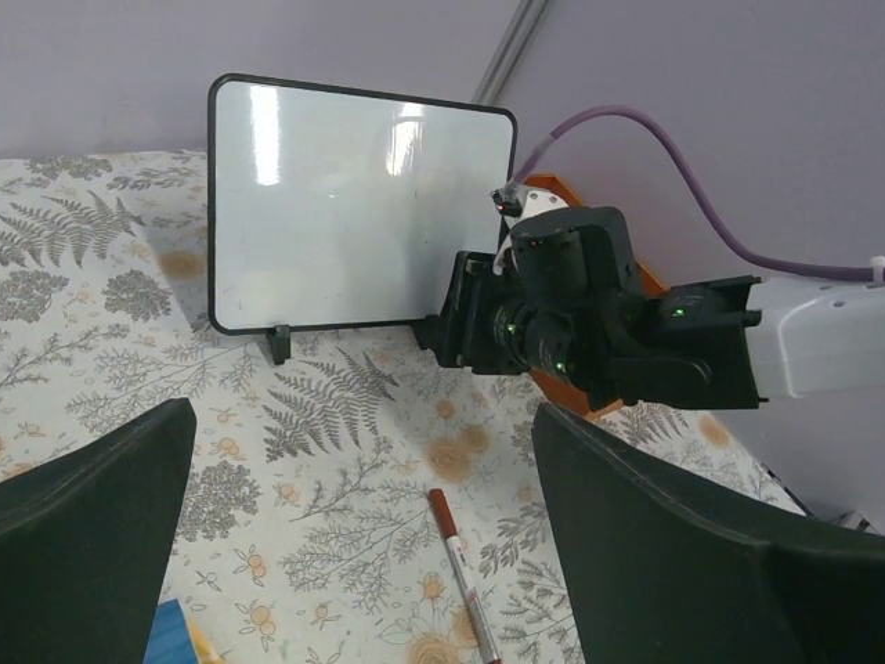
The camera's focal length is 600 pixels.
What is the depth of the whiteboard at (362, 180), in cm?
53.1
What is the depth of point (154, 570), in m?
0.121
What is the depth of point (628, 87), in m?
0.771
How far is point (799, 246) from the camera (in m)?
0.666
